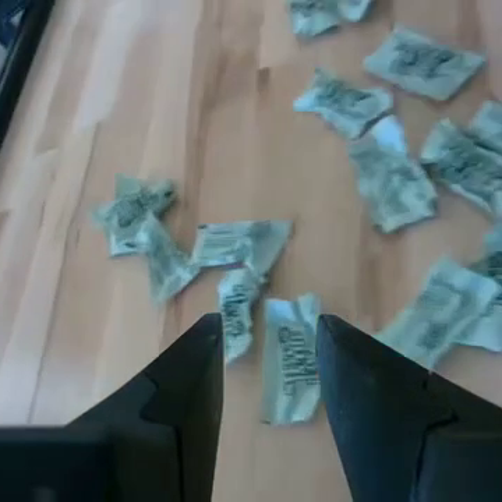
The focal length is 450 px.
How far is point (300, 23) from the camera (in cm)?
29.4
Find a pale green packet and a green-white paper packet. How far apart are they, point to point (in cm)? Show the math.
Pale green packet: pixel (474, 172), depth ≈ 20.0 cm
Green-white paper packet: pixel (292, 389), depth ≈ 20.3 cm
Gap across the image ≈ 12.7 cm
Depth gap = 20.3 - 20.0 = 0.3 cm
Distance = sqrt(gap across the image^2 + depth gap^2) = sqrt(12.7^2 + 0.3^2) = 12.7 cm
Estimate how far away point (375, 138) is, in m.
0.231
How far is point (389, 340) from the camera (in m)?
0.189
